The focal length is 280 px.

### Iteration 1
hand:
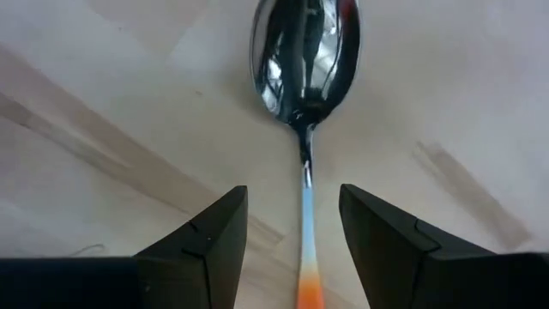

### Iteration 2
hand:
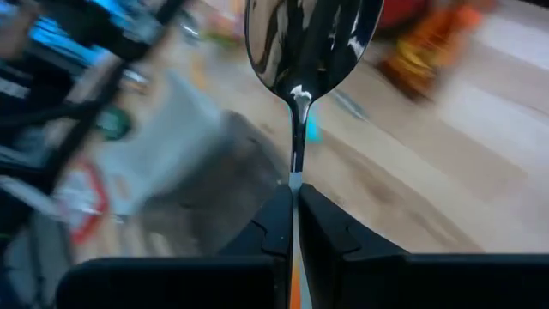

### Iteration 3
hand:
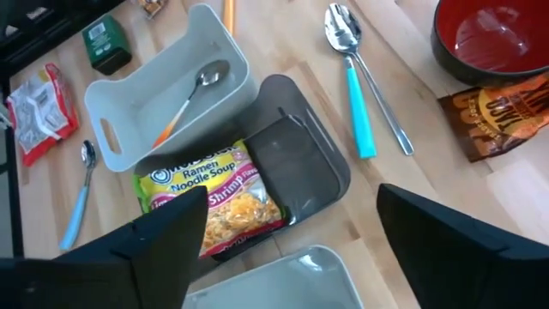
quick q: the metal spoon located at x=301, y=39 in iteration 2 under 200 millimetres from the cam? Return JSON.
{"value": true}

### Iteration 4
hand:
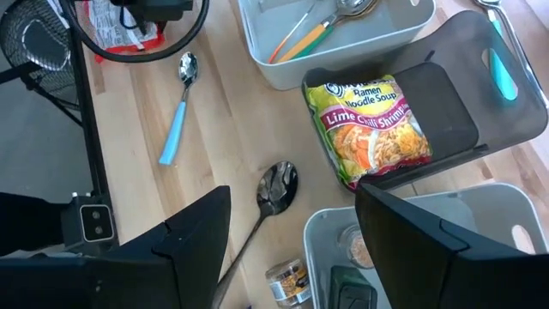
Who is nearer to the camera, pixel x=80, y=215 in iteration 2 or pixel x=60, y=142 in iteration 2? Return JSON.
{"value": "pixel x=80, y=215 in iteration 2"}
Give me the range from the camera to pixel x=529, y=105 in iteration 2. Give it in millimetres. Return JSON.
{"value_mm": 253}

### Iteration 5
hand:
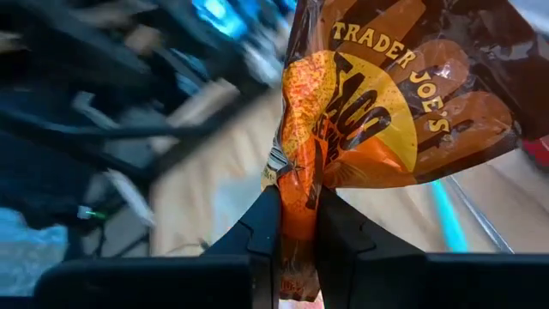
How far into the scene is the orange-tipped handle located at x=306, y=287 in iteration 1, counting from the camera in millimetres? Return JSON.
{"value_mm": 141}

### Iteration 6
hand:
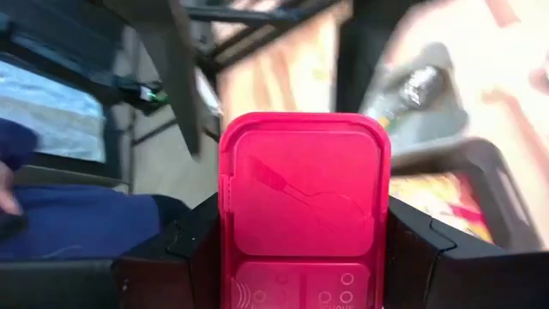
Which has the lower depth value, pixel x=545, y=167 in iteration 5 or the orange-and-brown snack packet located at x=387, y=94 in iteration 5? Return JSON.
{"value": "orange-and-brown snack packet located at x=387, y=94 in iteration 5"}
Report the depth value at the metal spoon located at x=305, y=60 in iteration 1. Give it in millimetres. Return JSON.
{"value_mm": 88}
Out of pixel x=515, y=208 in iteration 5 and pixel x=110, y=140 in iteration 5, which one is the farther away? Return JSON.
{"value": "pixel x=110, y=140 in iteration 5"}
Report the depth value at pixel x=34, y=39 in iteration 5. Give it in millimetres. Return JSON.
{"value_mm": 170}
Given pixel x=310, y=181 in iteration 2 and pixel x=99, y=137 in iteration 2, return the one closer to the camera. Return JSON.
{"value": "pixel x=310, y=181 in iteration 2"}
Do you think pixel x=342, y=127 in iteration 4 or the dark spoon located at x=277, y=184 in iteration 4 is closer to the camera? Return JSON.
{"value": "pixel x=342, y=127 in iteration 4"}
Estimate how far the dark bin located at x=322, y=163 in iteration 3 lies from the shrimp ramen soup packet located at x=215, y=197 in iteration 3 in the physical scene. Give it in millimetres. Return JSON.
{"value_mm": 126}
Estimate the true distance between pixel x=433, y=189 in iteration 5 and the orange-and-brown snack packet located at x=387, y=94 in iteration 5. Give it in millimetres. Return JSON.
{"value_mm": 295}
